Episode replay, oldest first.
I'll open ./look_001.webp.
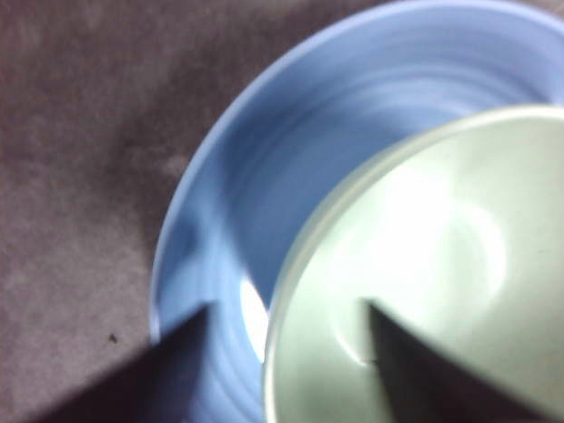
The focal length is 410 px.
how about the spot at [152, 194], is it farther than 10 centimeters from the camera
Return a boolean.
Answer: True
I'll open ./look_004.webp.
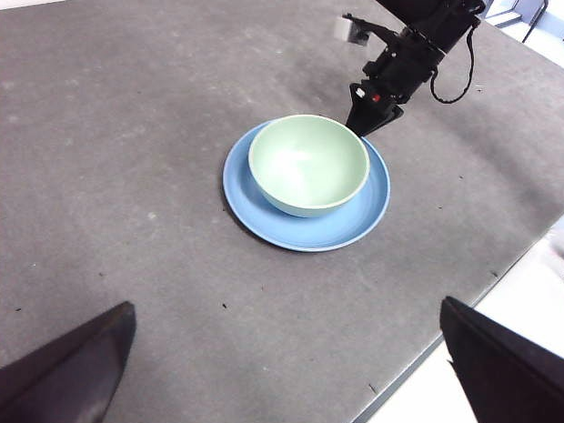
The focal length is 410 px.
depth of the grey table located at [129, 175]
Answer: 49.4 centimeters
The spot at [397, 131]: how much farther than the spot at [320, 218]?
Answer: 15.0 centimeters
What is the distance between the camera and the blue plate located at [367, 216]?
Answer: 49.7 centimeters
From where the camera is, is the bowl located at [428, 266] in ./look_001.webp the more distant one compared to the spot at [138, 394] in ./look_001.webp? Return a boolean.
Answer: True
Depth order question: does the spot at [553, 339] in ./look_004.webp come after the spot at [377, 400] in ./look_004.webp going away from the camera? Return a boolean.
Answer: True
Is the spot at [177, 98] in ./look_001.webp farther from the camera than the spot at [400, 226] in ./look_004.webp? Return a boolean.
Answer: False
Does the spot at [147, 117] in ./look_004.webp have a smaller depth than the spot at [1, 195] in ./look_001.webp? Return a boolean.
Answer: False
